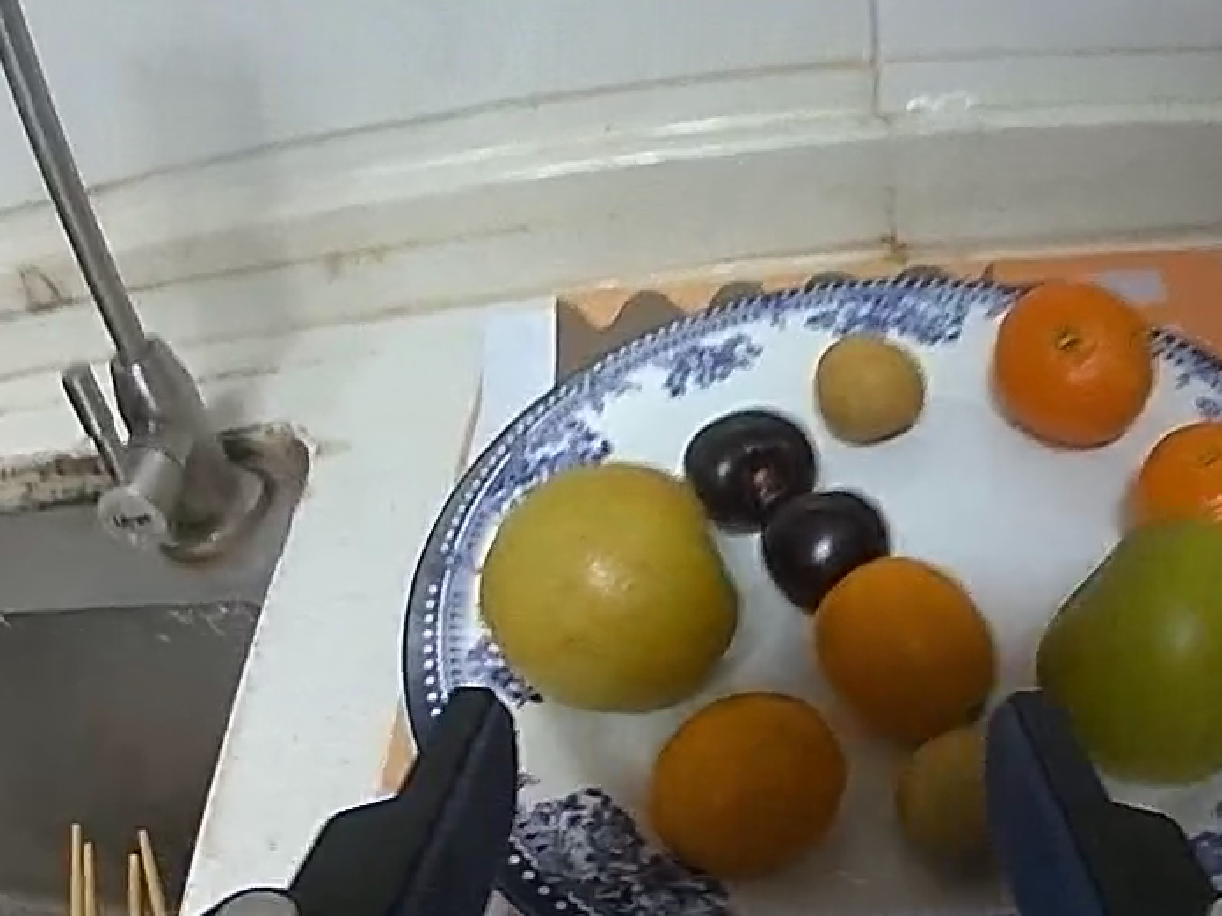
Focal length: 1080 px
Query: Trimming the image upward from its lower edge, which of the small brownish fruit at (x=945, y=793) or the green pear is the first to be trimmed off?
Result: the small brownish fruit
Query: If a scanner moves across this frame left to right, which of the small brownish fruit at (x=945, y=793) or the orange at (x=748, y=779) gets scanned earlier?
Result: the orange
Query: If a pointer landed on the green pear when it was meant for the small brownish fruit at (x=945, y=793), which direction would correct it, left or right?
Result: left
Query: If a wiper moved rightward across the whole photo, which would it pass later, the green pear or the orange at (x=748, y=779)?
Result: the green pear
